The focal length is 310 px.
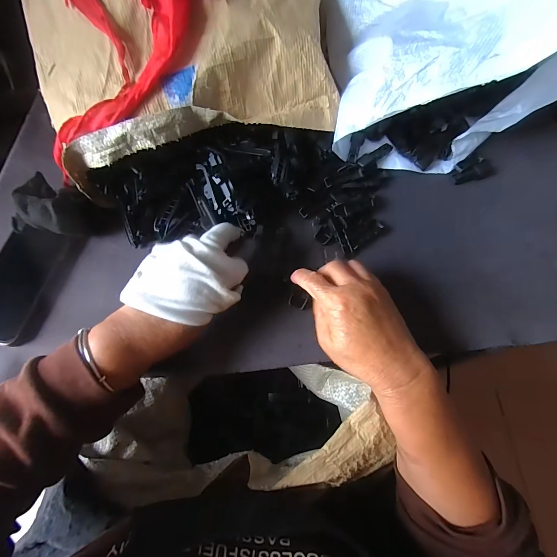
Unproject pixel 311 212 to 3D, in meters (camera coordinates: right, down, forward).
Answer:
(0.041, -0.082, 0.382)

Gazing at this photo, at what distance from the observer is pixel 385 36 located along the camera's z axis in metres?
0.32

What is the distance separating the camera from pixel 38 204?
0.34m

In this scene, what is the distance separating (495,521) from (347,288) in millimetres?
212

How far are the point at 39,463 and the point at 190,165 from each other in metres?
0.33

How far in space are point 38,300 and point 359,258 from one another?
36.5 cm

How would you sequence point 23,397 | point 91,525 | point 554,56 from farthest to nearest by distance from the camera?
point 554,56 > point 91,525 > point 23,397

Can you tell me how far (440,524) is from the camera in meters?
0.25

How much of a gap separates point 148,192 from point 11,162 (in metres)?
0.23

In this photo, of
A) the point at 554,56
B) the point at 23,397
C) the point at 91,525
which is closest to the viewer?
the point at 23,397

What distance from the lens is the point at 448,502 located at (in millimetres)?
253

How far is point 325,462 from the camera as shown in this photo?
1.019 ft

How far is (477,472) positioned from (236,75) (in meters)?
0.44

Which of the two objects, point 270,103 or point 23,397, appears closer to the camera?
point 23,397

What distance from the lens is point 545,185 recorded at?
39.6 centimetres

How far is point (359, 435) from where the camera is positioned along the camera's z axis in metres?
0.32

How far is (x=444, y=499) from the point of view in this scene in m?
0.26

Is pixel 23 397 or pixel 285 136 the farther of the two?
pixel 285 136

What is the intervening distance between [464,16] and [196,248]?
343 millimetres

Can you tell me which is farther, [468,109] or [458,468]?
[468,109]

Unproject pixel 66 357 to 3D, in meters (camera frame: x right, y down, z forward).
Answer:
(-0.169, 0.063, 0.247)

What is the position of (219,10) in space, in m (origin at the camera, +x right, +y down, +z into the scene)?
(-0.062, -0.282, 0.321)

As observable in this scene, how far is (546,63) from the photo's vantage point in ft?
1.23
